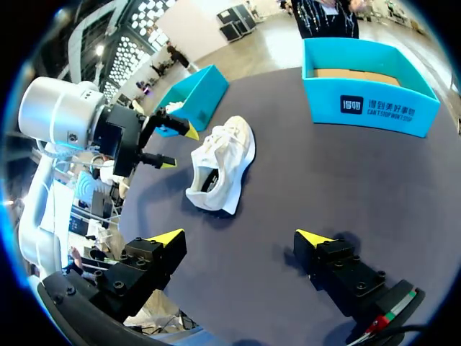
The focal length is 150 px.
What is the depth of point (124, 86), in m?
4.608
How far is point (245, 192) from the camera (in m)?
0.377
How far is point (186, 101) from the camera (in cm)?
48.1
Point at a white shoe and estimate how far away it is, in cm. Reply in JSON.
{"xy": [221, 160], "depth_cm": 32.4}
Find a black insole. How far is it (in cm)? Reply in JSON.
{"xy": [212, 179], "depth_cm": 38.5}
